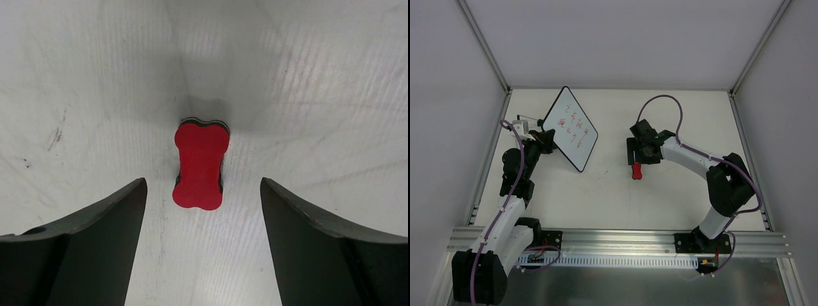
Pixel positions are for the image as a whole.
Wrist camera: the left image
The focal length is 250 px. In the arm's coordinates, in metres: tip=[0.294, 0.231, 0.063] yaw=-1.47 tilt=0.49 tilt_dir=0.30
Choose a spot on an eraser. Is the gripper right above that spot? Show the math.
Eraser: pixel (199, 167)
Spot straight below the gripper: (207, 162)
Error right in the image: about -0.005 m
Error up in the image: about -0.004 m
Image right, in the arm's axes = (cos(yaw), sin(yaw)) = (cos(-1.47), sin(-1.47)) = (0.101, -0.995)
Image up, in the arm's axes = (-sin(yaw), cos(yaw)) = (0.995, 0.101)
Move = error right * image right + error up * image up = -0.005 * (0.101, -0.995) + (-0.004) * (0.995, 0.101) = (-0.004, 0.005) m
Goal = tip + move = (0.294, 0.231) + (-0.004, 0.005) = (0.290, 0.236) m
Distance to move = sqrt((-0.004)^2 + 0.005^2) = 0.006 m
Lined up (within 0.02 m)? 0.006 < 0.02, so yes
